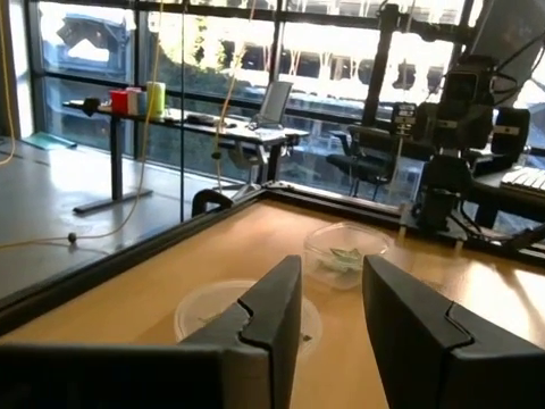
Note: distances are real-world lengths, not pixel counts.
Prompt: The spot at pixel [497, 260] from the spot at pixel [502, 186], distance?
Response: ~15.1 inches.

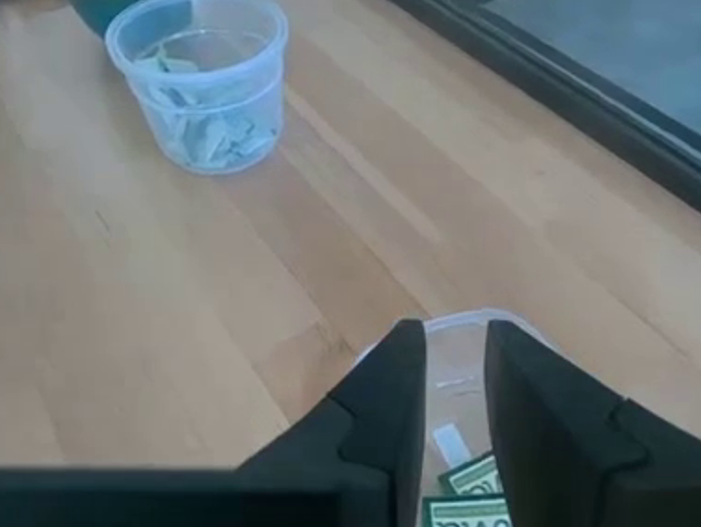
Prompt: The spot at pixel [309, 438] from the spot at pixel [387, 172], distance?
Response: ~14.3 inches.

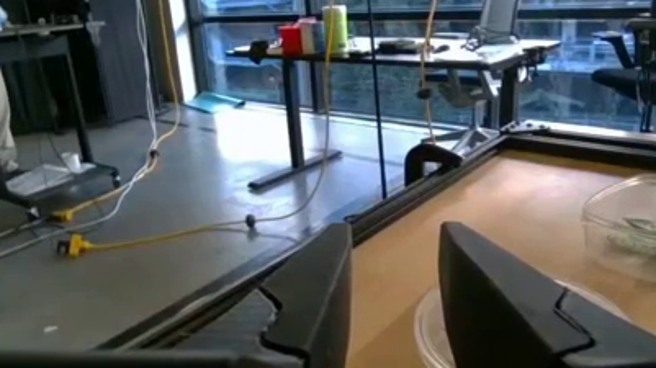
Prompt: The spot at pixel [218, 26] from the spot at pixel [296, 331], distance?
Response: ~201.8 inches.

